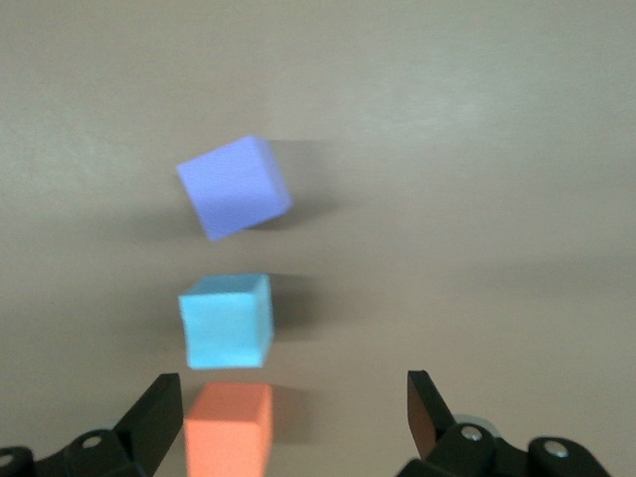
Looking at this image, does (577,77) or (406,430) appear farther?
(406,430)

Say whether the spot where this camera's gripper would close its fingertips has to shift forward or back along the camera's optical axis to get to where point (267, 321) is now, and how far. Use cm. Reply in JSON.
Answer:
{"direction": "forward", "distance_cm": 17.0}

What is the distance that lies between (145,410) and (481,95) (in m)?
0.310

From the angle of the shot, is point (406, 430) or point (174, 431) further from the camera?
point (406, 430)

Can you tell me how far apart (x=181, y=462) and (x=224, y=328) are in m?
0.208

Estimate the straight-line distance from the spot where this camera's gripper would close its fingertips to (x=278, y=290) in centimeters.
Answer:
18.5

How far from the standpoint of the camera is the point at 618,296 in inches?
13.15

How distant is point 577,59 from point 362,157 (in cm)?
18.2

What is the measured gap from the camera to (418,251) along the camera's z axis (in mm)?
334

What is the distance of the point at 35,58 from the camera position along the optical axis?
313mm

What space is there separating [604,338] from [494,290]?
111 mm

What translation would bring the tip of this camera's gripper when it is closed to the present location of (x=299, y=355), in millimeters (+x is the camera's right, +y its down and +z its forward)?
(-9, 48, 195)

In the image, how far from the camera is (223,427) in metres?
0.321

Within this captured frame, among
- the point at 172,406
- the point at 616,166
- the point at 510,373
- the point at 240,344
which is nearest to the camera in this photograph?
the point at 172,406

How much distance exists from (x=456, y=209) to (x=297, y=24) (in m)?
0.197

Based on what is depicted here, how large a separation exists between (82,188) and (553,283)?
0.420m

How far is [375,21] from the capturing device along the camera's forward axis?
0.974ft

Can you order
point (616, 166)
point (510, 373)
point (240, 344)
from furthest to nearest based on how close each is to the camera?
point (510, 373), point (616, 166), point (240, 344)

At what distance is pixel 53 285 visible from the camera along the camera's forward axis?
13.97 inches

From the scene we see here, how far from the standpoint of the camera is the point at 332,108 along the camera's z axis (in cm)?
31.2

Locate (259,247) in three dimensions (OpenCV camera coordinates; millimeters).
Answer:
(-53, 7, 339)

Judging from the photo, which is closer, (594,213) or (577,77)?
(577,77)

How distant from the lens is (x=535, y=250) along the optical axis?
0.329 metres

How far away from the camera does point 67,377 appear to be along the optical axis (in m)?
0.375

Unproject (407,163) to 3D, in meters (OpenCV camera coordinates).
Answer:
(0.072, -0.063, 0.318)

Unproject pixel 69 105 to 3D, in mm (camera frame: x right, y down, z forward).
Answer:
(-212, -113, 320)

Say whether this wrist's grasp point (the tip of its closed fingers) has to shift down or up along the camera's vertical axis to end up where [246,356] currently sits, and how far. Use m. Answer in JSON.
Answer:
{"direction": "down", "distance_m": 0.026}
